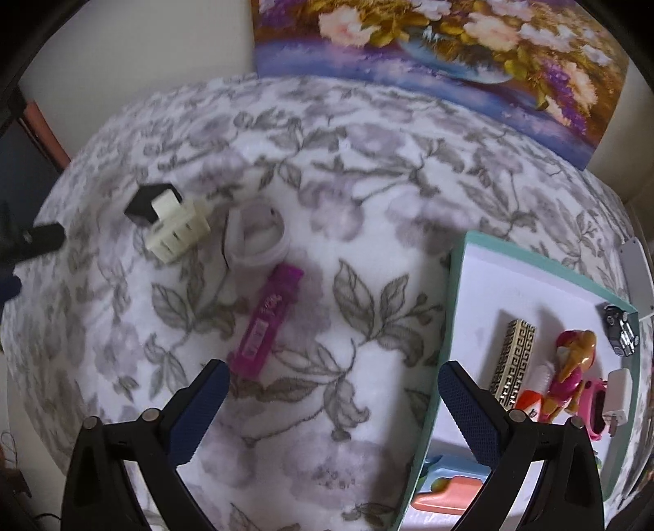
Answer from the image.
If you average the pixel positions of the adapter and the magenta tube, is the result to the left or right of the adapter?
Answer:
right
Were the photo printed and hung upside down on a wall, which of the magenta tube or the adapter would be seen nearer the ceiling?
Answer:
the magenta tube
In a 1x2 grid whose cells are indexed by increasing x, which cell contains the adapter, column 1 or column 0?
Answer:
column 0
